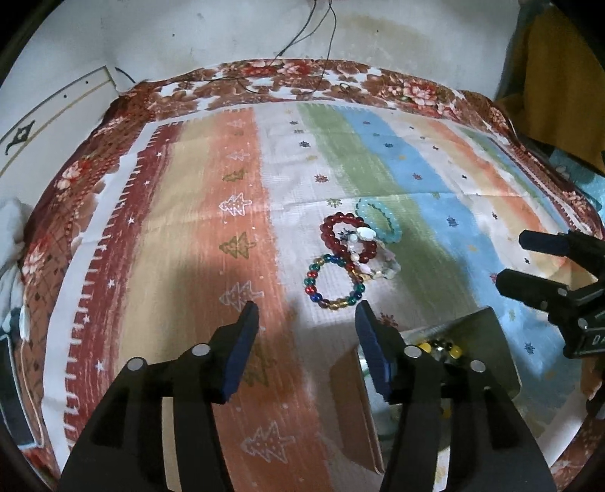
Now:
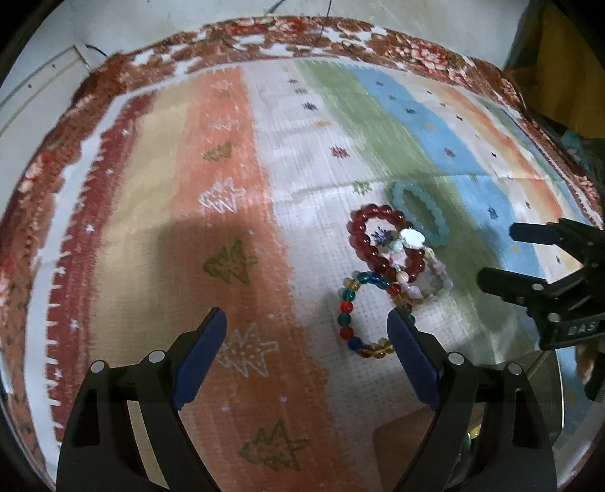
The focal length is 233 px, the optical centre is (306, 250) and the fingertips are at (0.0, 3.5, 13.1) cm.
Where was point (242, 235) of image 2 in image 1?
[247, 230]
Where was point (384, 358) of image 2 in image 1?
[338, 310]
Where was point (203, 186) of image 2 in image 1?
[223, 197]
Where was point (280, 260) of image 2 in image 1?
[271, 245]
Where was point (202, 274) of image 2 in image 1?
[218, 251]
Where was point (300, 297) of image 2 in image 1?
[282, 267]
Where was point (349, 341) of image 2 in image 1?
[313, 295]
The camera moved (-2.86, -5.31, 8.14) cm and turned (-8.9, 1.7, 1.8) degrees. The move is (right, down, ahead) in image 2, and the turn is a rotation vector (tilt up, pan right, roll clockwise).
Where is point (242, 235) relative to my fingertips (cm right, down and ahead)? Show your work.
Same point in image 1: (247, 230)
Lens distortion: small
With the camera's turn undone = (247, 230) rotated by (8.9, -1.7, -1.8) degrees = (237, 194)
Disparity in y = 194 - 235 = -41 px
Pixels from centre = 194 - 250 = -56 px
Depth = (focal length * move down - pixels from centre * move ahead) / disparity = (233 * (-5.31) - (-56) * 8.14) / (-41) = (-1237.23 - (-455.84)) / (-41) = -781.39 / (-41) = 19.1 cm
Right of the camera ~ -5.4 cm
Down from the camera ~ -1.2 cm
Offset = (right, down, depth) - fingertips = (-5.4, -1.2, 19.1) - (0.0, 3.5, 13.1) = (-5.4, -4.7, 6.0) cm
If I closed now, would that point be between the fingertips? no
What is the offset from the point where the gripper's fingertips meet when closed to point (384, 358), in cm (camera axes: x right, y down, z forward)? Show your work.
Same point in image 1: (338, 310)
Lens distortion: too large to triangulate
Depth ~ 14.5 cm
Right of the camera ~ 5.5 cm
Down from the camera ~ 7.6 cm
Offset = (right, down, depth) - fingertips = (5.5, 7.6, 14.5) - (0.0, 3.5, 13.1) = (5.5, 4.1, 1.4) cm
If I closed now, would that point be between the fingertips? no
